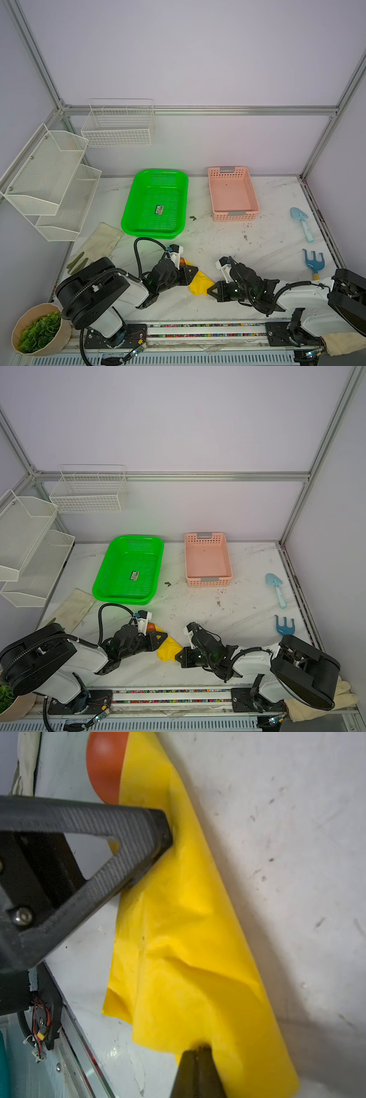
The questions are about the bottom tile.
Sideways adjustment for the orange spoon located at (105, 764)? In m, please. 0.045 meters left
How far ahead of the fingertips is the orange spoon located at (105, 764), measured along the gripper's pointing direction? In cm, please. 8.4 centimeters
